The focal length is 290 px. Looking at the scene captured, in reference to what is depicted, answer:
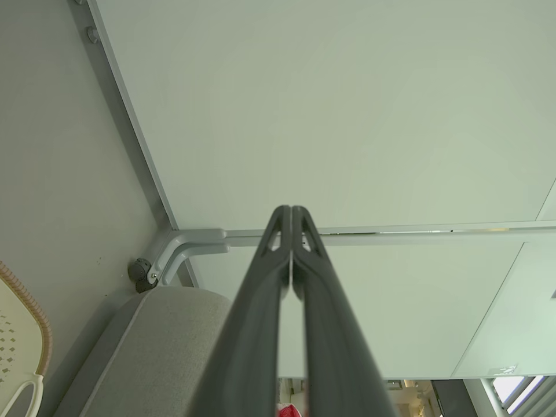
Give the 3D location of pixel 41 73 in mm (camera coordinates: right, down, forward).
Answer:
(-473, -271, 548)

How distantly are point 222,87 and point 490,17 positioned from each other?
588 mm

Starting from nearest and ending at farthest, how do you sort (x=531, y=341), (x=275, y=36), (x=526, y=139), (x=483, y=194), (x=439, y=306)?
(x=275, y=36), (x=526, y=139), (x=483, y=194), (x=439, y=306), (x=531, y=341)

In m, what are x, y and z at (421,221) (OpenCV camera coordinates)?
(0.450, 0.041, 0.879)

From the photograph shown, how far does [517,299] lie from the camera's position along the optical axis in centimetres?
106.4

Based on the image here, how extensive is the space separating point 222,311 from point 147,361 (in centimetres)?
17.8

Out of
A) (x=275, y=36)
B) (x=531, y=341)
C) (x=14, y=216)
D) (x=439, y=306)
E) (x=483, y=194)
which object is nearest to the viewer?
(x=14, y=216)

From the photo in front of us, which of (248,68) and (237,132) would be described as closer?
(248,68)

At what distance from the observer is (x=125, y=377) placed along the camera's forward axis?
0.54 meters

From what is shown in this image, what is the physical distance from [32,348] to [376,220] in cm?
83.6

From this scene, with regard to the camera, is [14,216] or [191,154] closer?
[14,216]

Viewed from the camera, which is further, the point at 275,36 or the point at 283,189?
the point at 283,189

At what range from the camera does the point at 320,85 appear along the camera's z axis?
2.151ft

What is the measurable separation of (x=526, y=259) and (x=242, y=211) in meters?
0.98

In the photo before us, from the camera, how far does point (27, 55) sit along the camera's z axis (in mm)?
517

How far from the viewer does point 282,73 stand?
2.120 ft

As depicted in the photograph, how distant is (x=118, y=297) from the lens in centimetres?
76.9

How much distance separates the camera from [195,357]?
574 millimetres

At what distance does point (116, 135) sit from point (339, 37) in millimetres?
624

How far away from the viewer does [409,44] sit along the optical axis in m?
0.59

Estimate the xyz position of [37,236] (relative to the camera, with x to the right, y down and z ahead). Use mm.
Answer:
(-466, 54, 544)

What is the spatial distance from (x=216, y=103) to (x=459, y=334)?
4.420 feet

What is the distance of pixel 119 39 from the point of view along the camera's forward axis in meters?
0.62
